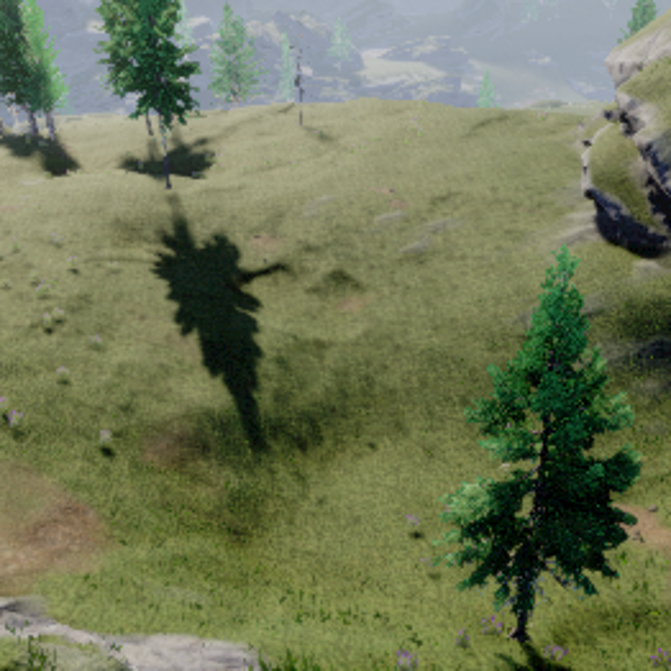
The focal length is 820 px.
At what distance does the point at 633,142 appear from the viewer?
4220cm

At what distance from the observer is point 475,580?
19897 mm

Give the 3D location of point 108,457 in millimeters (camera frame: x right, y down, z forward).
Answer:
(-8529, 4563, 29446)

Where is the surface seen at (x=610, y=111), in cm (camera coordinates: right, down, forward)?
(1526, -1253, 5275)

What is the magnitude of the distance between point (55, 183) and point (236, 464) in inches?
1149

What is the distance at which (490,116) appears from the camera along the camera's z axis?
59687 mm

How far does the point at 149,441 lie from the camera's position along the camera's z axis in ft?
102

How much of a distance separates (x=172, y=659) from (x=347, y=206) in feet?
112

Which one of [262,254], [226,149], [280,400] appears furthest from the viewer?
[226,149]

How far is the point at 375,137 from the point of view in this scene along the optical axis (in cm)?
5775

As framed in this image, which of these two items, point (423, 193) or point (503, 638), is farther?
point (423, 193)

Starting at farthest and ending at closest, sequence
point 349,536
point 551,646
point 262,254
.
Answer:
point 262,254 > point 349,536 > point 551,646

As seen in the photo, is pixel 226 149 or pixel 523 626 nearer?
pixel 523 626

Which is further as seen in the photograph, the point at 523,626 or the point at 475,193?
the point at 475,193

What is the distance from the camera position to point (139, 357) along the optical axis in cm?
3544

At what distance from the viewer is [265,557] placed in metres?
28.0

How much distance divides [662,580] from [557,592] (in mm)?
2888

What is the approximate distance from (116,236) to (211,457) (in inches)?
773

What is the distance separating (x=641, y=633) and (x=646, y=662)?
1.19m

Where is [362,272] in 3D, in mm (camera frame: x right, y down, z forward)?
(1066, -3015, 43401)

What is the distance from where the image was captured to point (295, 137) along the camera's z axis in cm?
6175

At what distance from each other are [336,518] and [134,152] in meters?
42.7

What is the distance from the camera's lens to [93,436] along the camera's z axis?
30.2 m
